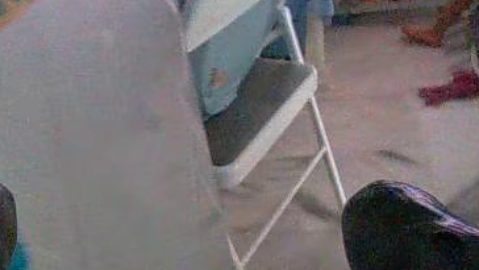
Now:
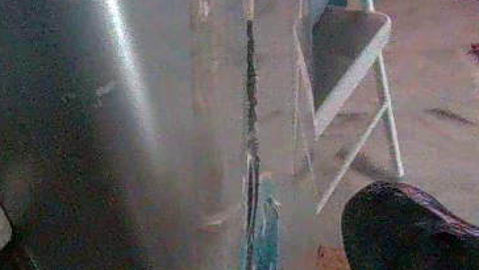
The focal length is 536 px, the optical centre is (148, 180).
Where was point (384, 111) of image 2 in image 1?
[324, 153]
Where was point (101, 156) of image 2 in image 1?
out of view
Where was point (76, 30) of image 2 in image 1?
out of view
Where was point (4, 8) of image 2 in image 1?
out of view
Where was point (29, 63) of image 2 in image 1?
out of view
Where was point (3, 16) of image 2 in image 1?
out of view
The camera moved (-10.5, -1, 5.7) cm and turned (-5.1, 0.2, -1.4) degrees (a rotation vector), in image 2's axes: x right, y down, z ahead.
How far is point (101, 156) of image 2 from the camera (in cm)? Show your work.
Match in image 1: out of view, so can't triangulate
Estimated depth ≈ 7.0 cm
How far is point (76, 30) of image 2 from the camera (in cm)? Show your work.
Match in image 1: out of view, so can't triangulate
Estimated depth ≈ 6.3 cm
